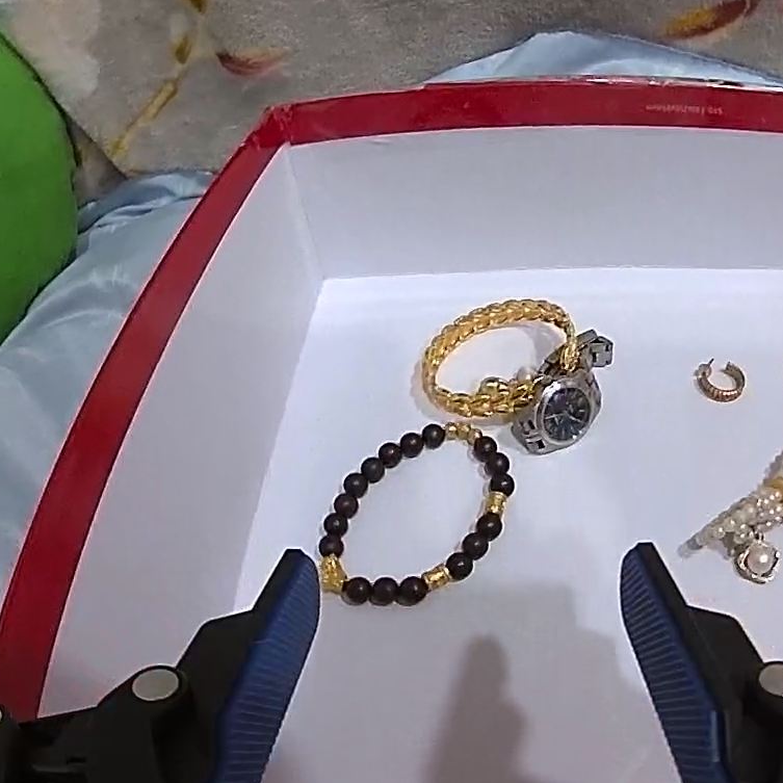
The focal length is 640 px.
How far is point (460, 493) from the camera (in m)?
0.21
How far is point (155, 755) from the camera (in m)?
0.06
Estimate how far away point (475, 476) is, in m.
0.21
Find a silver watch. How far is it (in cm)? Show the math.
Position in the image: (560, 415)
Edge pixels: (537, 377), (598, 412)
Apparent span = √((598 - 537)² + (412 - 377)²) = 70 px
True span ≈ 2.5 cm
Depth = focal length · true span / apparent span = 640 · 2.5 / 70 = 22.9 cm
